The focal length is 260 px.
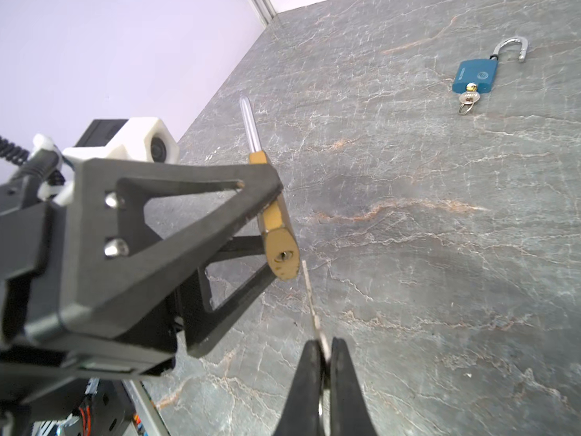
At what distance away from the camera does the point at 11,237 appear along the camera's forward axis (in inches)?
4.05

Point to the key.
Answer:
(311, 300)

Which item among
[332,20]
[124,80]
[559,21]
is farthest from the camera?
[124,80]

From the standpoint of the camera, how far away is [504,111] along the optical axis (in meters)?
0.234

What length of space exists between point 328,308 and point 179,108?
1.944 feet

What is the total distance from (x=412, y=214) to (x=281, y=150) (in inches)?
8.78

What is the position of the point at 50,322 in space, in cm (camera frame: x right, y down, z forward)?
(-7.0, 2.8, 8.9)

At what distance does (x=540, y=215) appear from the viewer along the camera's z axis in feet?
0.601

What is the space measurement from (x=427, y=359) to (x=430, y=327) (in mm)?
21

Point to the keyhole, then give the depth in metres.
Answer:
(283, 257), 0.133 metres

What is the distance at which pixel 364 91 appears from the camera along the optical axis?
1.178 ft

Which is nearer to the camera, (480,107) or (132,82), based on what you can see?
(480,107)

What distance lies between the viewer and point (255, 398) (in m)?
0.249

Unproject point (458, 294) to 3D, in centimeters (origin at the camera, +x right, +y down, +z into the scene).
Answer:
(13.0, 5.5, 19.3)

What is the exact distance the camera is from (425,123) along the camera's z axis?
278 millimetres

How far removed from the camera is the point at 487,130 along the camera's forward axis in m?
0.235

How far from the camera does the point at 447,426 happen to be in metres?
0.167

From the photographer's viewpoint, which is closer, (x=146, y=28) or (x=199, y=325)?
(x=199, y=325)

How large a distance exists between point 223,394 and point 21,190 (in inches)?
9.09
